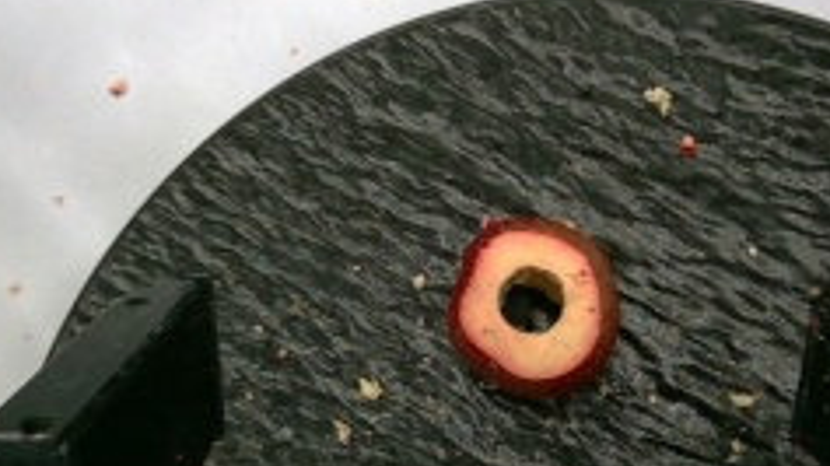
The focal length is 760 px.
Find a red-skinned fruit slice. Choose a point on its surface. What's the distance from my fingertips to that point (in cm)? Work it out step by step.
Where the fingertips would meet: pixel (499, 317), depth ≈ 11.2 cm
Red-skinned fruit slice: pixel (537, 310), depth ≈ 12.7 cm
Ahead = object depth - fingertip depth = 12.7 - 11.2 = 1.5 cm
Right of the fingertips ≈ 0.8 cm
Down from the fingertips ≈ 0.0 cm
Total distance = √(ahead² + right² + down²) = √(1.5² + 0.8² + 0.0²) = 1.7 cm
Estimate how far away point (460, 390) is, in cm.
14.3
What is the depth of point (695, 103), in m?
0.139
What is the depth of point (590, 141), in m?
0.144
